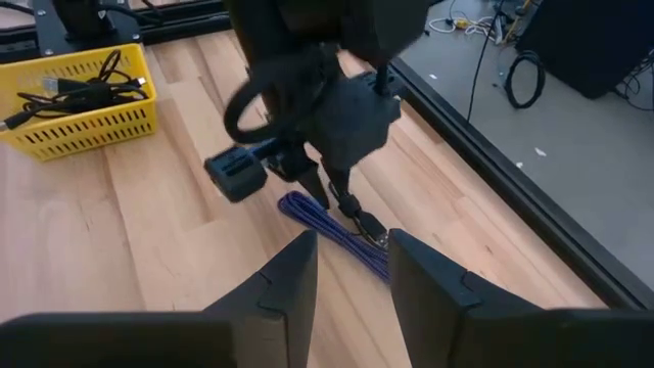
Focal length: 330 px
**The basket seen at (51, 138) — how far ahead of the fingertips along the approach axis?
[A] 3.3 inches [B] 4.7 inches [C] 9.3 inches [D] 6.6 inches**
[C] 9.3 inches

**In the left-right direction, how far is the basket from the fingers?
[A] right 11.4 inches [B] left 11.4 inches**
[B] left 11.4 inches

